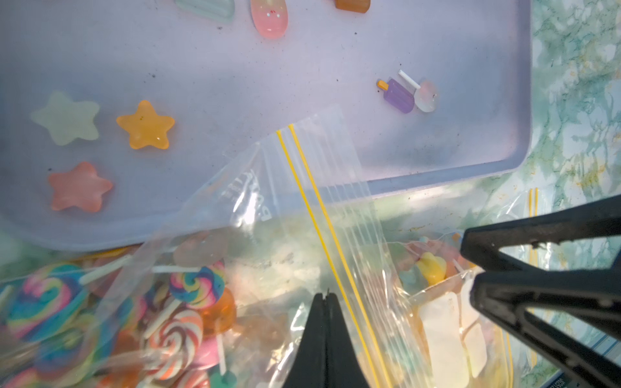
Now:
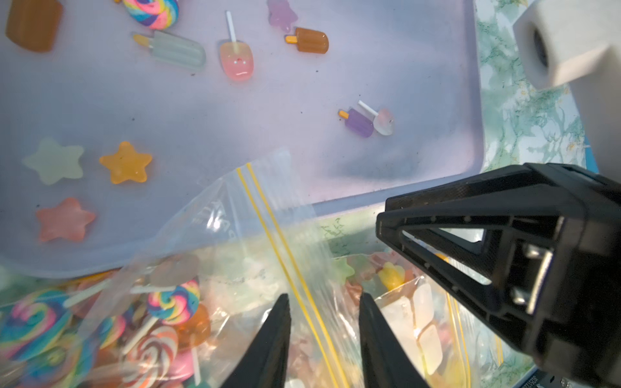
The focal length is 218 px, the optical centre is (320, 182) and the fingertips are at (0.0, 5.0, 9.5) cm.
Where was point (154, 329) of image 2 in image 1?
[178, 313]
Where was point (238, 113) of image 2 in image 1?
[269, 76]
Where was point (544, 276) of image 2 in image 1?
out of view
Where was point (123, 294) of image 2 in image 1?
[144, 273]
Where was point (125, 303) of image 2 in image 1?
[147, 283]
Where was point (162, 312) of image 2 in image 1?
[186, 295]
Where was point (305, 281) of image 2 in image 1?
[351, 268]
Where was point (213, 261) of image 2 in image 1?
[240, 242]
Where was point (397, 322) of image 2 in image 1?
[443, 319]
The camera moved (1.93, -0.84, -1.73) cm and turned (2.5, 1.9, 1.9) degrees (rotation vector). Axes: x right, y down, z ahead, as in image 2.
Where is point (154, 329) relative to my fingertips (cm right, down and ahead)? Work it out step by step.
In image 1: (178, 313)
Lens distortion: small
Without the rotation = (178, 313) rotated by (-2.5, -1.9, -1.9) degrees = (168, 335)
Disparity in x = 168 - 154 = 14 px
Pixels from centre = 168 - 320 = -152 px
Depth = (focal length × move right - pixels from centre × move ahead) / disparity = (218 × 1.93 - (-152) × (-1.73)) / 14 = (420.74 - 262.96) / 14 = 157.78 / 14 = 11.3 cm
Right of the camera ≈ -8.7 cm
Down from the camera ≈ 7.2 cm
Offset = (right, down, depth) - fingertips = (-8.7, 7.2, 11.3) - (0.0, 5.0, 9.5) = (-8.7, 2.2, 1.8) cm
If I closed now, would that point be between the fingertips? no
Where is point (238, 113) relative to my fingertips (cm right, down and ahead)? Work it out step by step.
In image 1: (269, 76)
Lens distortion: small
Without the rotation = (269, 76) rotated by (-2.5, -1.9, -1.9) degrees = (259, 89)
Disparity in y = 89 - 113 = -24 px
Pixels from centre = 89 - 182 = -93 px
Depth = (focal length × move down - pixels from centre × move ahead) / disparity = (218 × (-0.84) - (-93) × (-1.73)) / (-24) = (-183.12 - 160.89) / (-24) = -344.01 / (-24) = 14.3 cm
Right of the camera ≈ -5.4 cm
Down from the camera ≈ -4.3 cm
Offset = (right, down, depth) - fingertips = (-5.4, -4.3, 14.3) - (0.0, 5.0, 9.5) = (-5.4, -9.3, 4.8) cm
If I closed now, would that point be between the fingertips? no
